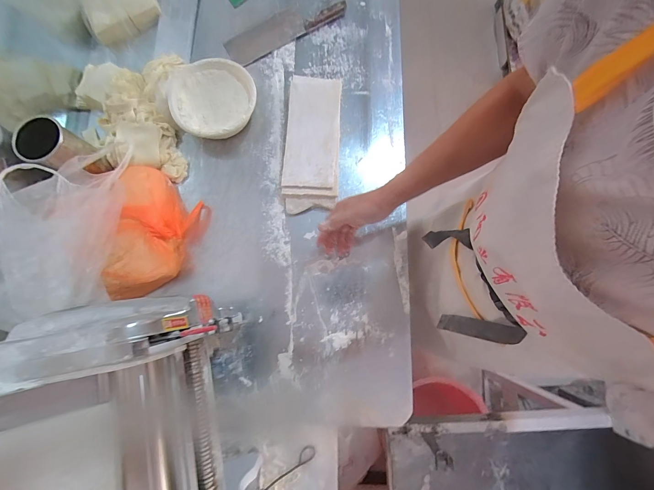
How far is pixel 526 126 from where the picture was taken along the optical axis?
28.8 centimetres

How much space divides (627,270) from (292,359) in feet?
1.865

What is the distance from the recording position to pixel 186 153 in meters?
0.752

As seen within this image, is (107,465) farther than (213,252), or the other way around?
(213,252)

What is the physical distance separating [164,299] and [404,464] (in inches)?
32.89

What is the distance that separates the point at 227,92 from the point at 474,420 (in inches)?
41.72

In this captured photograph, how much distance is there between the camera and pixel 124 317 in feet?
1.069

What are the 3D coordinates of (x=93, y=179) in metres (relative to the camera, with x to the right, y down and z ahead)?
(-0.474, -0.133, 0.620)

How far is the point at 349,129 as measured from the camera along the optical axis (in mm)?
754

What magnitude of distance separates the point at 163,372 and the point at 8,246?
378 mm

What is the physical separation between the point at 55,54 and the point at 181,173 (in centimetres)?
46.4

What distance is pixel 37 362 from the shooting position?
30.0 cm

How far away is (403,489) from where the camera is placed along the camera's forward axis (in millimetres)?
850

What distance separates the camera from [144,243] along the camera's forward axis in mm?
624

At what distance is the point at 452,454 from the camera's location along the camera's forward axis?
86.0 cm

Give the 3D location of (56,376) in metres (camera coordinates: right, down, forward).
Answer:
(-0.262, 0.128, 0.296)

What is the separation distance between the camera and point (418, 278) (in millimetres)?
798

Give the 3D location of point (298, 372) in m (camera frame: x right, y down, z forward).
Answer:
(-0.060, 0.268, 0.640)

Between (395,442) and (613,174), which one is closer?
(613,174)

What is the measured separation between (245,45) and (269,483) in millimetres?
1006

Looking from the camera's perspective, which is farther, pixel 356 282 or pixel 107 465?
pixel 356 282

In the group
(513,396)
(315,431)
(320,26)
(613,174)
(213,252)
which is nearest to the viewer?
(613,174)

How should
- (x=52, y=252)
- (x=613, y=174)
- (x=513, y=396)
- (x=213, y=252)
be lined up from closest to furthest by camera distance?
(x=613, y=174) < (x=52, y=252) < (x=213, y=252) < (x=513, y=396)
